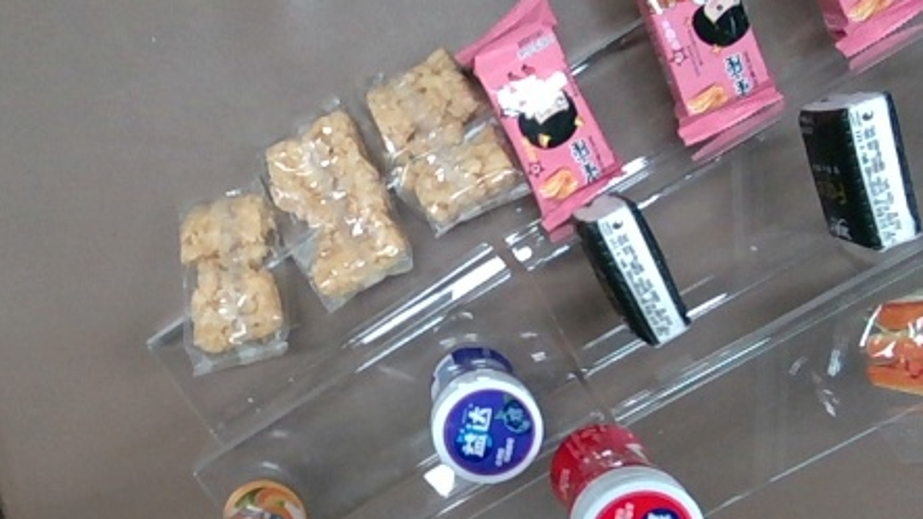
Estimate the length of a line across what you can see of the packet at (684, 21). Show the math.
Actual size ≈ 5.1 cm
Endpoints: (651, 34), (740, 0)
Size in pixels = √((740 − 651)² + (34 − 0)²) = 95 px
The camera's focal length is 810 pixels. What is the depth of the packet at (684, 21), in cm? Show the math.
Depth = focal length × actual size / size in pixels = 810 × 5.1 / 95 = 43.5 cm
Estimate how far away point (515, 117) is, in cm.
45.8
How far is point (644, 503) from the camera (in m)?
0.336
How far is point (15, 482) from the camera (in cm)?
60.0
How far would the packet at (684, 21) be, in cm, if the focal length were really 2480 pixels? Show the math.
Depth = focal length × actual size / size in pixels = 2480 × 5.1 / 95 = 133.1 cm
